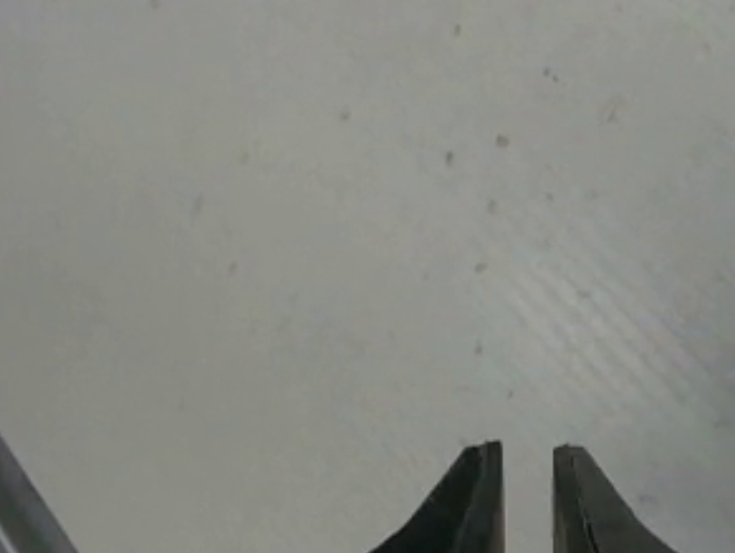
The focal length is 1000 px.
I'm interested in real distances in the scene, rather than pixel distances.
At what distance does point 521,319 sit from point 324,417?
0.214ft

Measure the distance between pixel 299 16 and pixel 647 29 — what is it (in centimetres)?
10.5

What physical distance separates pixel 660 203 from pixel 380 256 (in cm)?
7.8

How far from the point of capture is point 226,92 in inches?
11.90

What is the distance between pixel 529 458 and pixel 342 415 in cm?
5.7

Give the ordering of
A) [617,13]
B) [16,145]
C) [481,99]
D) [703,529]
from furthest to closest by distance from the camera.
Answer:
[16,145], [481,99], [617,13], [703,529]

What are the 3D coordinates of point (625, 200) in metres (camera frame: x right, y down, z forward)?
(0.060, -0.018, 0.226)

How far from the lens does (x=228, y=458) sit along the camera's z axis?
0.29 metres

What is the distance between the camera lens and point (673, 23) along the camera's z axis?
0.22m

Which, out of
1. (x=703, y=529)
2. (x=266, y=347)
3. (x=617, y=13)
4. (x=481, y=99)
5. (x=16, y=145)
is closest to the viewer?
(x=703, y=529)

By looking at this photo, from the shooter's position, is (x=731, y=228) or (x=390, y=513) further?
(x=390, y=513)

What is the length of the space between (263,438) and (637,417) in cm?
11.1

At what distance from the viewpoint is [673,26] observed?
0.726 ft

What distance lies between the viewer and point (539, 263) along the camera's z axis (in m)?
0.24

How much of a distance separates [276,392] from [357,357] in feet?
0.10

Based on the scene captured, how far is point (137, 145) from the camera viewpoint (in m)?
0.32

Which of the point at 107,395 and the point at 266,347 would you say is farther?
the point at 107,395

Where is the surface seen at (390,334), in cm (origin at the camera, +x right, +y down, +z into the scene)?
(0.7, 1.5, 26.2)

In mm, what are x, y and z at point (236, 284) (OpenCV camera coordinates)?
(-36, 2, 295)

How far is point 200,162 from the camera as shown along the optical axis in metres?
0.31

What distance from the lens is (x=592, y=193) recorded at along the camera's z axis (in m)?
0.23

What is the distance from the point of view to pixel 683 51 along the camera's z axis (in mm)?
219

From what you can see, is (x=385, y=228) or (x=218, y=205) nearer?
(x=385, y=228)
